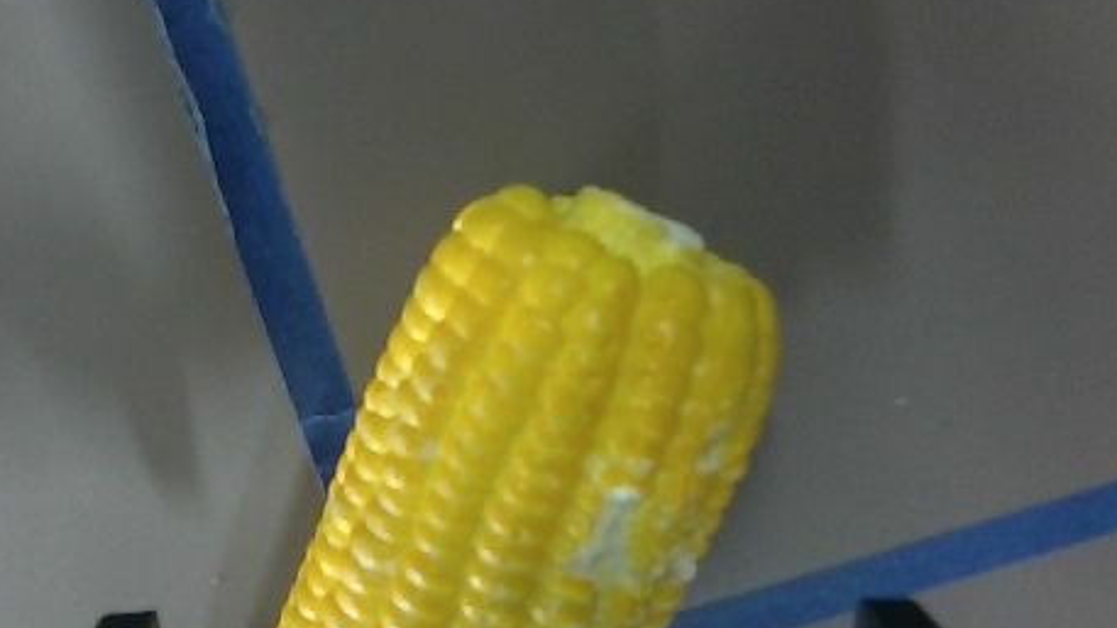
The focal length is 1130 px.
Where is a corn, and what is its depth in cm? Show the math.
Pixel: (565, 401)
Opposite edges: (341, 466), (673, 611)
Size in pixels = sqrt((673 - 341)**2 + (611 - 466)**2) = 362 px
True size ~ 4.8 cm
Distance from the camera = focal length * true size / size in pixels = 1130 * 4.8 / 362 = 15.0 cm
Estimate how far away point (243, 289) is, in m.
0.17
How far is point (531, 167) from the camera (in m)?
0.17
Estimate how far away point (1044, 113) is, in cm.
17.3
